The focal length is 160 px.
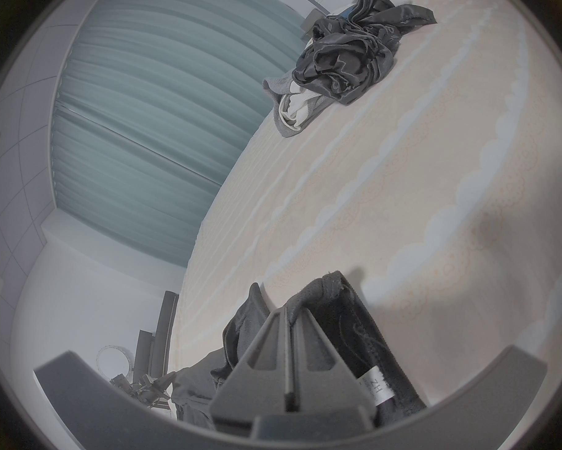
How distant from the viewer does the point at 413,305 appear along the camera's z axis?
61mm

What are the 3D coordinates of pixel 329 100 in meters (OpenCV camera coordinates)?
(0.082, -0.211, 0.222)

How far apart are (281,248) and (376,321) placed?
12.3 cm

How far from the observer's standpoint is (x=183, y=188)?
5.003 ft

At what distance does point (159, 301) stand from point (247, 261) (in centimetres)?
248.7

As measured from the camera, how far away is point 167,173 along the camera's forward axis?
1.385 metres

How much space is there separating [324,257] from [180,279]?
2.707 meters

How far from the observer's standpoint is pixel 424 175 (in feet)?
0.258

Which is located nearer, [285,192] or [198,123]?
[285,192]

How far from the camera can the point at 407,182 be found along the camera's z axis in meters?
0.088

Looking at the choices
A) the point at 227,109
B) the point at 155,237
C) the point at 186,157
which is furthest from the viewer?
the point at 155,237

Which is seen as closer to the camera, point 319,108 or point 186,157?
point 319,108

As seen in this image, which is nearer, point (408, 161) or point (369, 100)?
point (408, 161)

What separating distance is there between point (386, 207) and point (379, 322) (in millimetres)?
73

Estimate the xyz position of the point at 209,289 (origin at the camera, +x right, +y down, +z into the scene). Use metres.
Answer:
(-0.178, 0.159, 0.361)

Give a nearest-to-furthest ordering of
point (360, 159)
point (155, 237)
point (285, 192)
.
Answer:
point (360, 159) → point (285, 192) → point (155, 237)

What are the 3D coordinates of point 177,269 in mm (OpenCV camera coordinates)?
(-1651, 694, 2224)

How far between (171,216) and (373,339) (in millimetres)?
2146

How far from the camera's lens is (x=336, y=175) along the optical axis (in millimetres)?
152

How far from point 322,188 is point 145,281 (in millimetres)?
2688

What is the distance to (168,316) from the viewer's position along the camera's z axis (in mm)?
1689

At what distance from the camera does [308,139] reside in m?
0.240

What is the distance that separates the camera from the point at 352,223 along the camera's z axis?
0.115m
